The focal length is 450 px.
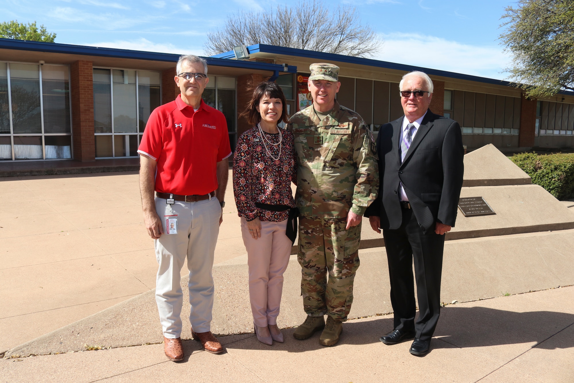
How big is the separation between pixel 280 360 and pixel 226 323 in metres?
0.67

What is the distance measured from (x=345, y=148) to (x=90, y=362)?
2.30 m

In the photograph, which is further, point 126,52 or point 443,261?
point 126,52

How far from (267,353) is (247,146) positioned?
4.89ft

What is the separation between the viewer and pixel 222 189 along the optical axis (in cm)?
338

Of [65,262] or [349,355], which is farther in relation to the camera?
[65,262]

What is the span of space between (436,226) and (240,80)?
46.8 ft

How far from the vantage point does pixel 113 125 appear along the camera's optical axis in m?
14.5

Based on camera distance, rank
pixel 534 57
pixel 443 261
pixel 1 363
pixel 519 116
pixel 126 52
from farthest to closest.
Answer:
1. pixel 519 116
2. pixel 534 57
3. pixel 126 52
4. pixel 443 261
5. pixel 1 363

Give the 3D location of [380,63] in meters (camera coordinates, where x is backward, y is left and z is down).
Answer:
(-18.52, -3.88, -5.29)

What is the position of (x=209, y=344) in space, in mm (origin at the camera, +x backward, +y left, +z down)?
(-3201, 553, 1092)

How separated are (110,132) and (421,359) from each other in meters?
13.5

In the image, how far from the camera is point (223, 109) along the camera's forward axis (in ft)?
54.8

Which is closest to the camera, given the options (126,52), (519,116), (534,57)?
(126,52)

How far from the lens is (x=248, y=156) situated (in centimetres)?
316

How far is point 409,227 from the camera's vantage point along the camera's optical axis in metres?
3.28

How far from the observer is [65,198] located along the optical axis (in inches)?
320

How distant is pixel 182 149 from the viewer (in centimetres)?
301

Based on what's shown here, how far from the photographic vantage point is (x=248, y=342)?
3395mm

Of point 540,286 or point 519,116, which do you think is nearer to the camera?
point 540,286

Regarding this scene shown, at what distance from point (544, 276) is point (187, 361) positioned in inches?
158

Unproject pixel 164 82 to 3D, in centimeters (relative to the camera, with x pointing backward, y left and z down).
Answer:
(-1519, 416, -371)

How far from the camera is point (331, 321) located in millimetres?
3434
